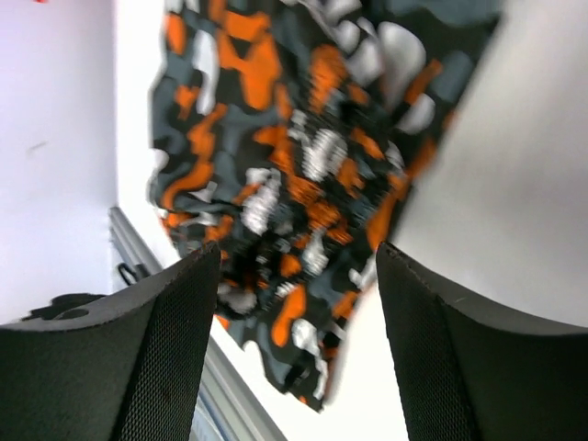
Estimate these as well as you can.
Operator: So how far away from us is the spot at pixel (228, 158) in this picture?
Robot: It's 0.237 m away.
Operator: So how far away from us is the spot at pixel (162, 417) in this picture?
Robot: It's 0.089 m away.
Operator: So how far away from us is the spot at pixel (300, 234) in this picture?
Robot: It's 0.218 m away.
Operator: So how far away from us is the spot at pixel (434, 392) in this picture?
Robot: It's 0.086 m away.
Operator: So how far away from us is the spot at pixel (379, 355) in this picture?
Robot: It's 0.206 m away.
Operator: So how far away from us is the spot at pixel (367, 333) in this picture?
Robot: It's 0.213 m away.
